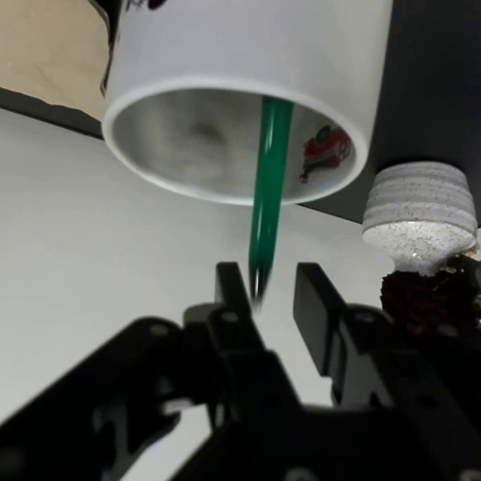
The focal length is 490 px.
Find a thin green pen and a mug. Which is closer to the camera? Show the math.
Thin green pen: at (266, 211), depth ≈ 16.3 cm
Mug: at (207, 55), depth ≈ 12.6 cm
Depths: 12.6 < 16.3
Answer: mug
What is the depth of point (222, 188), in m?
0.201
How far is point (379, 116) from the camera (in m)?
0.308
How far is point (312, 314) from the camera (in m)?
0.148
